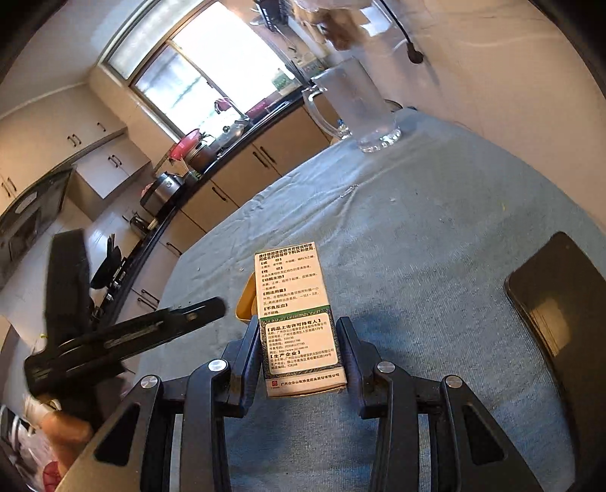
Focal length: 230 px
depth reading for pixel (124, 228)	154.0 cm
pixel (369, 433) observed depth	11.2 cm
deeper of pixel (445, 100) and pixel (180, 135)	pixel (180, 135)
pixel (439, 280) camera range	14.9 cm
